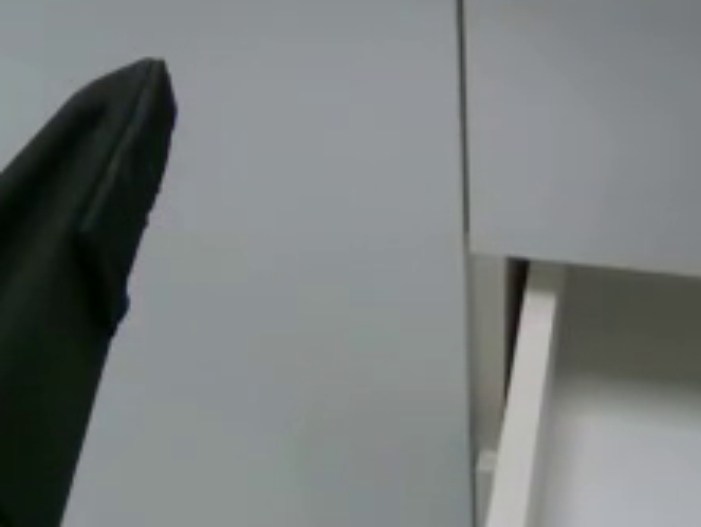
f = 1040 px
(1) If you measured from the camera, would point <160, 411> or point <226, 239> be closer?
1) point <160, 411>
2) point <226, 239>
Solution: 2
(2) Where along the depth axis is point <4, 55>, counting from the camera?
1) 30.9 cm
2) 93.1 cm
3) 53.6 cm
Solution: 3
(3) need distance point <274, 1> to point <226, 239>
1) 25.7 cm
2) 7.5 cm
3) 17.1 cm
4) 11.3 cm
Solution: 3
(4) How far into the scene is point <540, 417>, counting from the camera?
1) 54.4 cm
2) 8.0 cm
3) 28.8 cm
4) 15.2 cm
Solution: 1
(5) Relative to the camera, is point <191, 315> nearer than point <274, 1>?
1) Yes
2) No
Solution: 2
